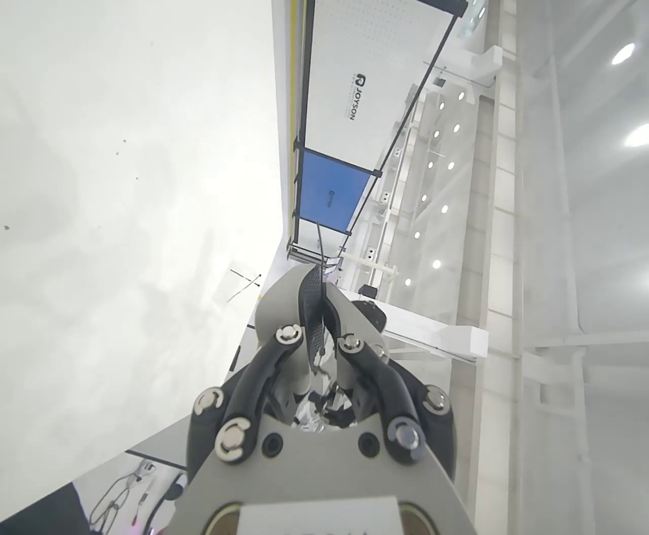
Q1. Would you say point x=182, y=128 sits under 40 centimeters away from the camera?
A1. yes

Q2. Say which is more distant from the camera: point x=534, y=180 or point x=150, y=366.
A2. Of point x=534, y=180 and point x=150, y=366, the more distant from the viewpoint is point x=534, y=180.

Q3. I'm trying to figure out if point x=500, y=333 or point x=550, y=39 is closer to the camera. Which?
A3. Between point x=500, y=333 and point x=550, y=39, the one closer to the camera is point x=500, y=333.

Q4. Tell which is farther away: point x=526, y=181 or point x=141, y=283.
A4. As for point x=526, y=181 and point x=141, y=283, the farther away is point x=526, y=181.

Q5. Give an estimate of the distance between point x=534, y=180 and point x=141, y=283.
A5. The estimated distance from point x=141, y=283 to point x=534, y=180 is 436 centimeters.

